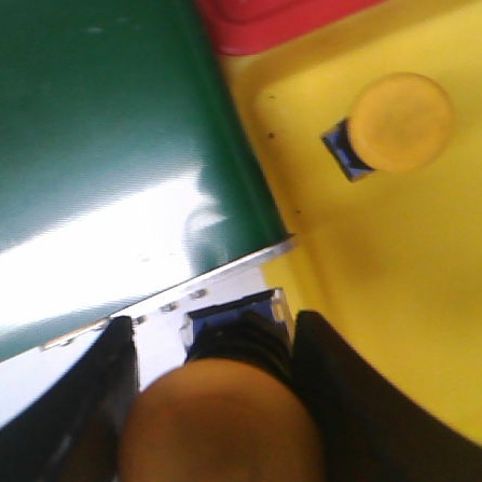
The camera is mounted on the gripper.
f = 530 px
> How far is the yellow tray at <430, 265> from me, looking through this camera? A rough figure will do.
0.28 m
> How wide is the yellow button at <402, 114> where the fingers would close on it? A rough figure will do.
0.04 m
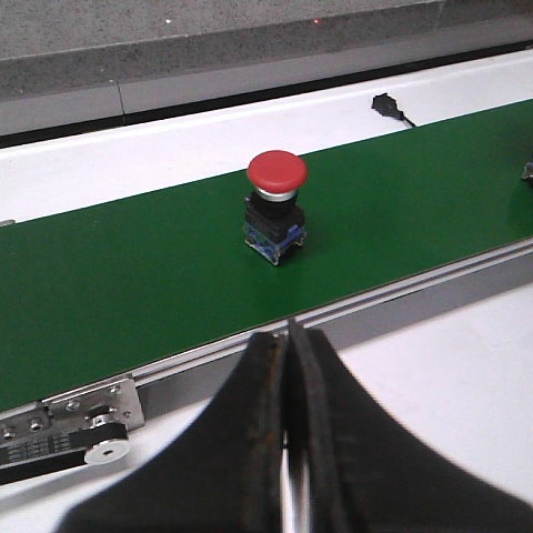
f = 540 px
> How far is the red-capped button at <277, 171> from me, looking through this camera? A rough figure will do.
0.33 m
> How wide is the red-capped button at <277, 171> where the fingers would close on it? A rough figure will do.
0.04 m
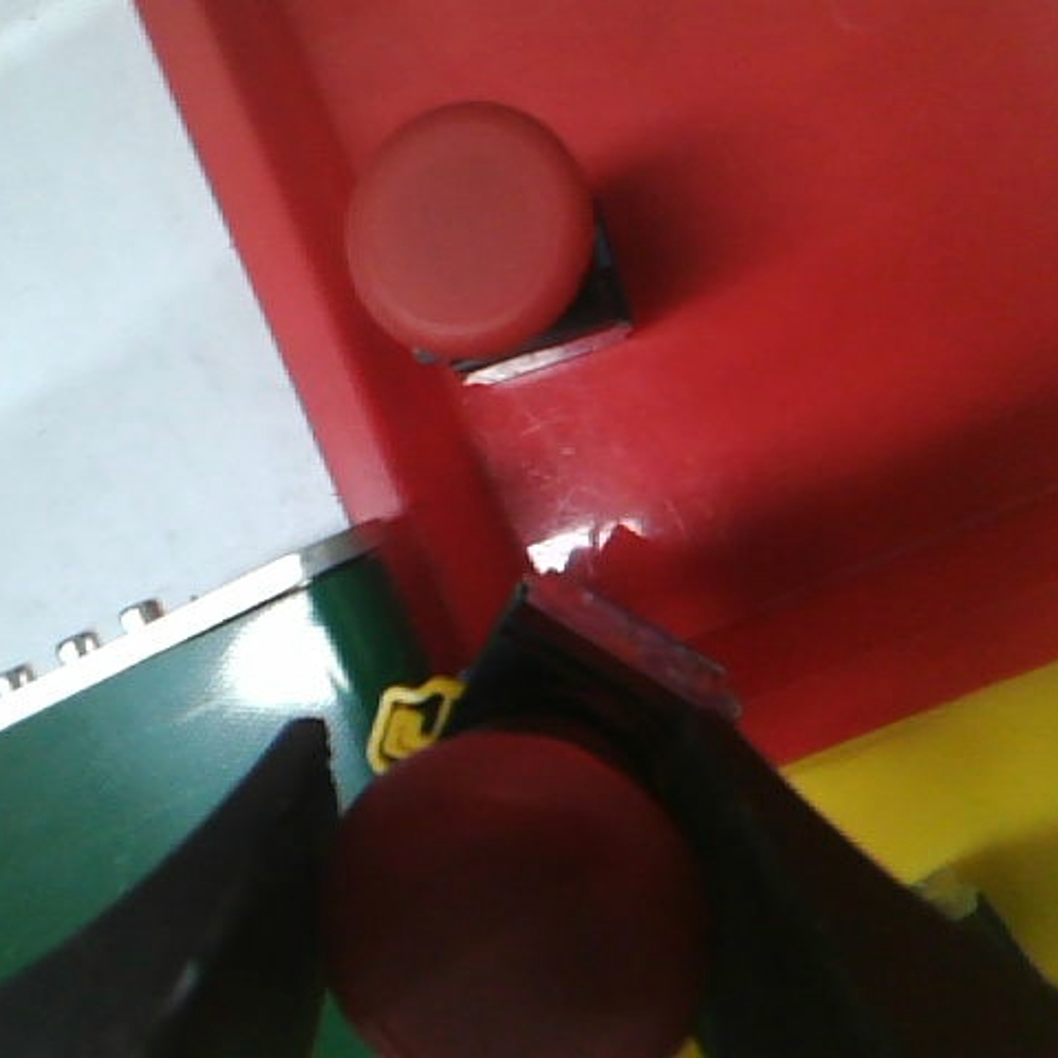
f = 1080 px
> How far is the red button at <472, 208> from me, looking through this camera? A rough figure will do.
0.16 m
> How wide is the red button at <472, 208> where the fingers would close on it? A rough figure will do.
0.04 m
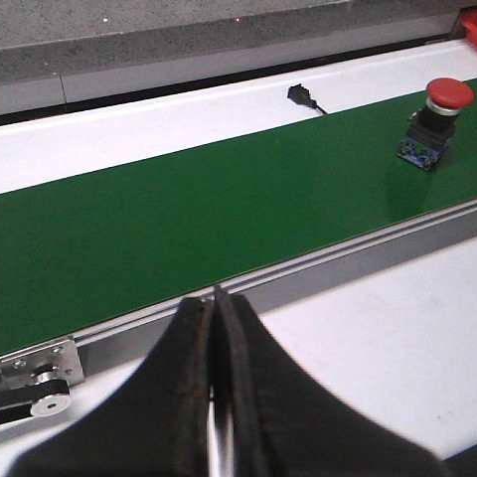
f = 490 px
> How far is the red-capped button at <449, 93> from me, looking through this camera? A rough figure will do.
0.40 m
